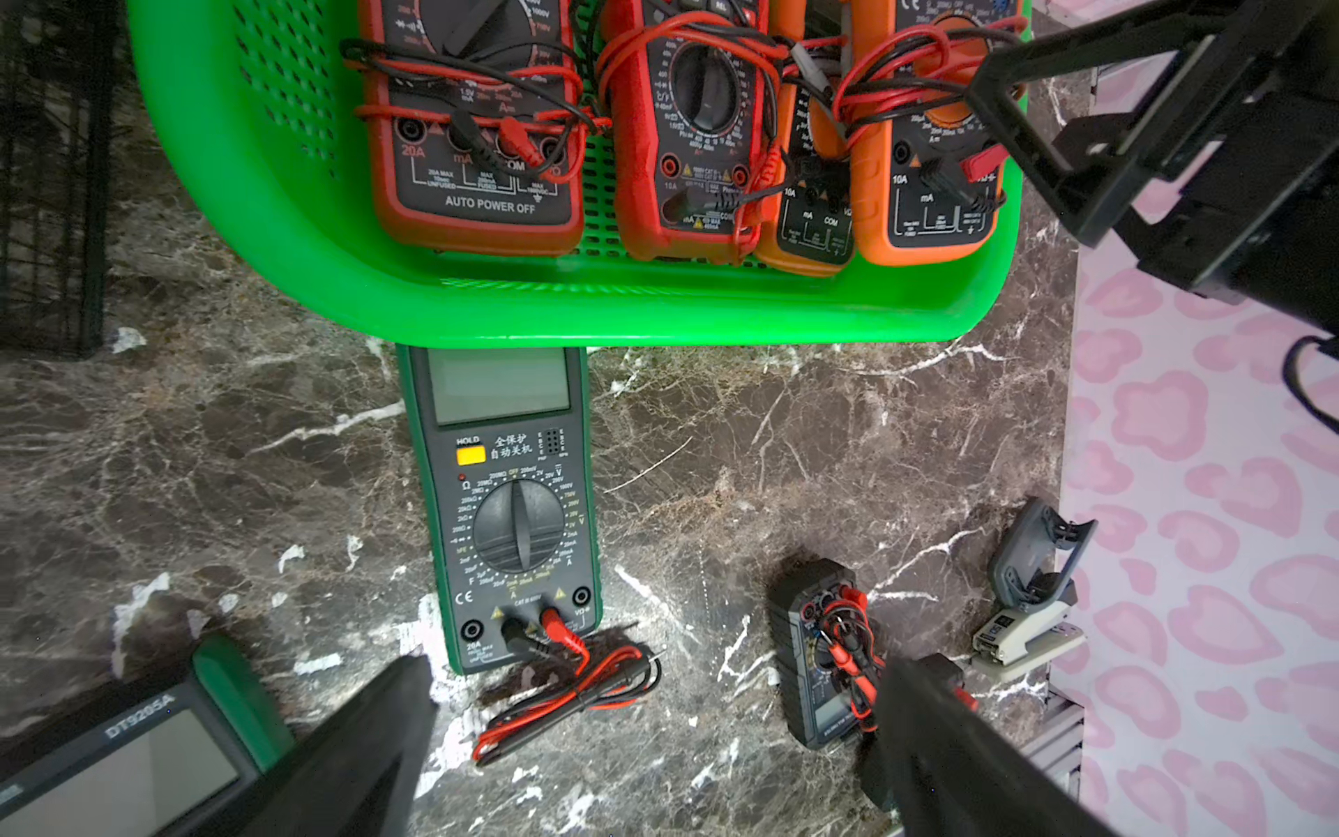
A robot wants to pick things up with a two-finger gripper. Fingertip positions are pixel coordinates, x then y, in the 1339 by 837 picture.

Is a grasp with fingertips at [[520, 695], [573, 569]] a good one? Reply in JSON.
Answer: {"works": true}

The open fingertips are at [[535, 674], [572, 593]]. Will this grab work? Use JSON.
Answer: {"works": true}

